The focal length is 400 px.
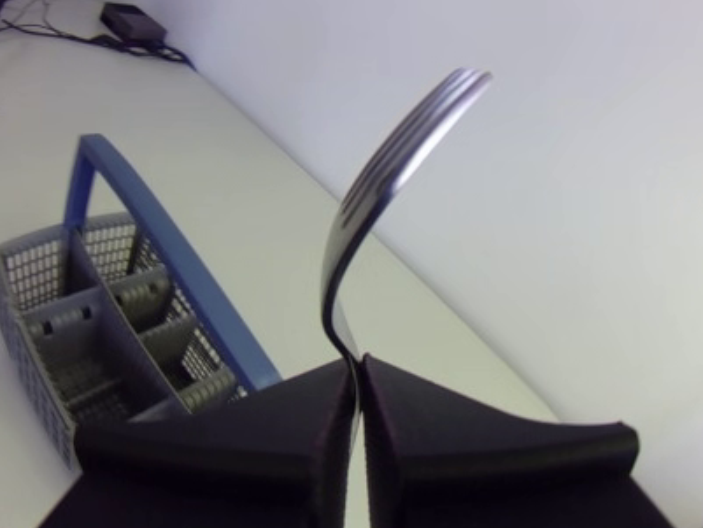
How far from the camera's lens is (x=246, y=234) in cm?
56.9

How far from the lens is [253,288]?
502 millimetres

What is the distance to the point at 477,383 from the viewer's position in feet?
2.031

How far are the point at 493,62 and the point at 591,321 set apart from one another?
489mm

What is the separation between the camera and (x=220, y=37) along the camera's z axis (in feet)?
2.727

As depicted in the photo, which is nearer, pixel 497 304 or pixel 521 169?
pixel 521 169

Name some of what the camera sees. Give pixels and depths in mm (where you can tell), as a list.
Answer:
- fork (383, 174)
- basket (113, 337): 255 mm

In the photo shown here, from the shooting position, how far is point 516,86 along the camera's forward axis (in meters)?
0.576

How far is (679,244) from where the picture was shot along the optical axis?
0.506m

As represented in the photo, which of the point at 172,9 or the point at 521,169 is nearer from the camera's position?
the point at 521,169

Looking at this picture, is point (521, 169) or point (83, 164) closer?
point (83, 164)

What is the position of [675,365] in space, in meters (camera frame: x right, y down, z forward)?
(0.609, 0.195, 0.550)

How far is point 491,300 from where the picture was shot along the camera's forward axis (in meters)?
0.710

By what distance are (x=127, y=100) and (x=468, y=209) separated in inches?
26.74

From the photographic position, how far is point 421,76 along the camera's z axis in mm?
649

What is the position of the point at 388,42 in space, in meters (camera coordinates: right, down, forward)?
(0.066, -0.409, 0.656)

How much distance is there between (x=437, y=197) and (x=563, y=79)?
31.2cm

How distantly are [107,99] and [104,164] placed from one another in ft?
1.884
